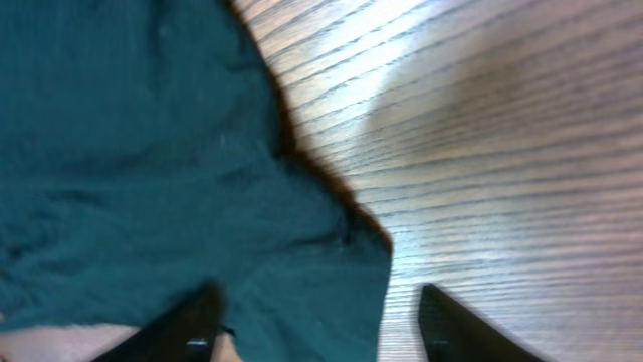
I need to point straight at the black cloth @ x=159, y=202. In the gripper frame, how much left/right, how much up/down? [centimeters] The alignment correction needed for the black cloth @ x=159, y=202 in the tool frame is 12.6 centimeters left and 5.1 centimeters down.
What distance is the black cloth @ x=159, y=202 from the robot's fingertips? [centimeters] The black cloth is located 20.3 centimeters from the end effector's fingertips.
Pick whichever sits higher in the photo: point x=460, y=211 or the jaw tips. In the photo, point x=460, y=211 appears higher than the jaw tips.
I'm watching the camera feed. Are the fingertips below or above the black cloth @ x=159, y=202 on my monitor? In the photo, the fingertips are below the black cloth @ x=159, y=202.
